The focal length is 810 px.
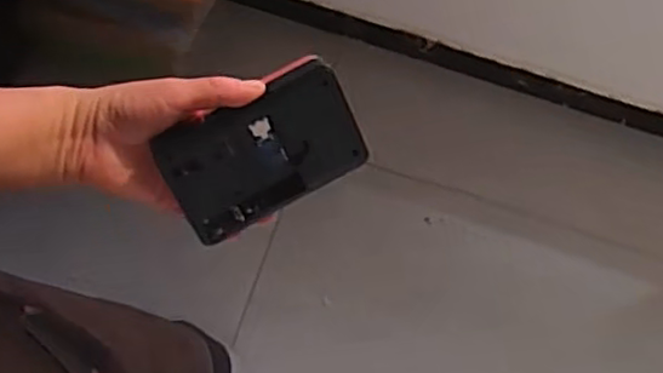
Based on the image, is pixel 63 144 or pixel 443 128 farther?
pixel 443 128

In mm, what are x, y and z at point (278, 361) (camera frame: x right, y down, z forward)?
(-82, 269, 1243)

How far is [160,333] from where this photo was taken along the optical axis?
75.3 centimetres

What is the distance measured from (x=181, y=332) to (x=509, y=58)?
2.585 feet

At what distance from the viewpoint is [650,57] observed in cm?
122.4

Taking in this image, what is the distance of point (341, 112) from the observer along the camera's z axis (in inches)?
18.90

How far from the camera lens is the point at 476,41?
1.341m

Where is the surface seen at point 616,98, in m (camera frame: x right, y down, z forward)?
(0.475, -0.147, 1.347)

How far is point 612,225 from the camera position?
131.1cm

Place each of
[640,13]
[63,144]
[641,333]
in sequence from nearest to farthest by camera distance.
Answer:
[63,144] < [640,13] < [641,333]

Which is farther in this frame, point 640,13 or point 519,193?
point 519,193

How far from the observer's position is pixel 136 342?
0.675 meters

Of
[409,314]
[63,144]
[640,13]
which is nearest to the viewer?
[63,144]

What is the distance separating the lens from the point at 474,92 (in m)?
1.420

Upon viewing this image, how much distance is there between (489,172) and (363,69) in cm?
28.9

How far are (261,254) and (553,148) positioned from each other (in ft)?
1.720

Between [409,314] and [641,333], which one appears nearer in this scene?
[409,314]

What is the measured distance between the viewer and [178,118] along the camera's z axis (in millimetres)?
464

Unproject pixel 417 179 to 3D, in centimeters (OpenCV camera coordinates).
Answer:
(14.6, -1.1, 136.8)

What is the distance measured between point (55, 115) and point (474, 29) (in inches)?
38.25

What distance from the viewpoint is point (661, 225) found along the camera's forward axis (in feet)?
4.289

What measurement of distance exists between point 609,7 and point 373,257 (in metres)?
0.521

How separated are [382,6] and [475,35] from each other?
16.3cm
